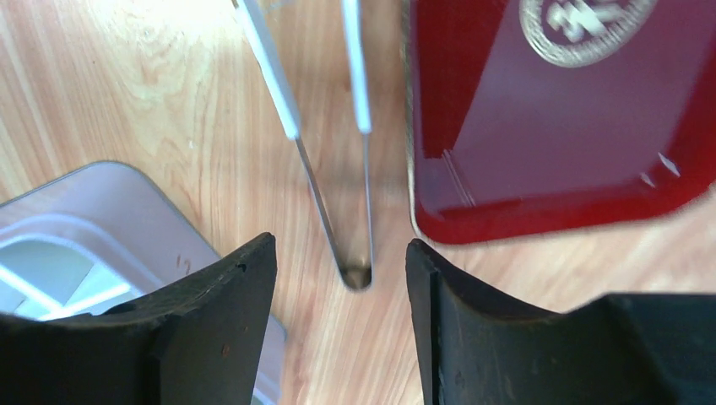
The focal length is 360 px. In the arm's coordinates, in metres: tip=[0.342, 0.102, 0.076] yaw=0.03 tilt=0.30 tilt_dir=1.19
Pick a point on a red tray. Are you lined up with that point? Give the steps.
Red tray: at (562, 86)
Where the gripper would land: (331, 174)
Offset right in the image ≈ 0.114 m
Offset up in the image ≈ 0.045 m
Image right, in the arm's axes = (cos(yaw), sin(yaw)) = (cos(0.03), sin(0.03)) = (1.000, 0.030)
Image up, in the arm's axes = (-sin(yaw), cos(yaw)) = (-0.030, 1.000)
Move = offset right × image right + offset up × image up = 0.114 × (1.000, 0.030) + 0.045 × (-0.030, 1.000) = (0.113, 0.048) m
Goal = tip + move = (0.342, 0.102) + (0.113, 0.048) = (0.455, 0.150) m
Length of the move = √(0.113² + 0.048²) = 0.123 m
Lined up (within 0.02 m)? 0.123 ≥ 0.02, so no
